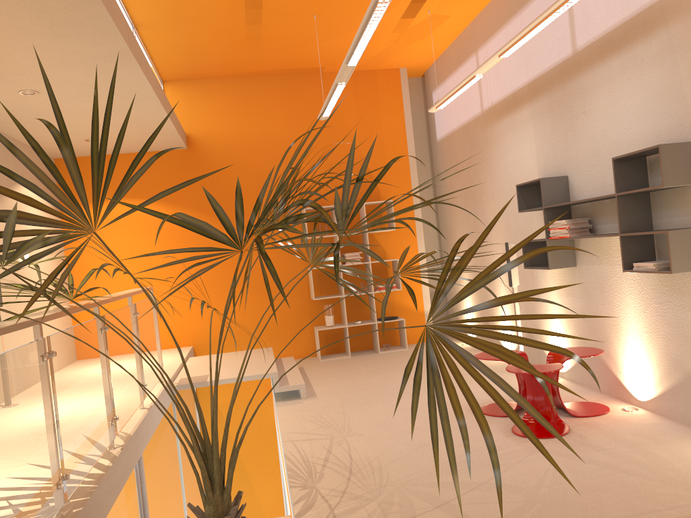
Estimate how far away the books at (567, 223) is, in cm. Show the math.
Edge pixels: (550, 225), (589, 219)
True size ≈ 32.3 cm
Apparent size = √((589 - 550)² + (225 - 219)²) = 39 px
Focal length ≈ 600 px
Depth = focal length × true size / apparent size = 600 × 32.3 / 39 = 496.9 cm
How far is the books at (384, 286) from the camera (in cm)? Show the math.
Edge pixels: (373, 286), (397, 286)
True size ≈ 30.9 cm
Apparent size = 397 - 373 = 24 px
Depth = focal length × true size / apparent size = 600 × 30.9 / 24 = 772.5 cm
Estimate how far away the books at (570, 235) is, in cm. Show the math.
Edge pixels: (549, 237), (591, 233)
True size ≈ 35.1 cm
Apparent size = √((591 - 549)² + (237 - 233)²) = 42 px
Depth = focal length × true size / apparent size = 600 × 35.1 / 42 = 501.4 cm
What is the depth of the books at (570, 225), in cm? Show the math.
Edge pixels: (550, 225), (588, 222)
True size ≈ 31.6 cm
Apparent size = √((588 - 550)² + (225 - 222)²) = 38 px
Depth = focal length × true size / apparent size = 600 × 31.6 / 38 = 498.9 cm
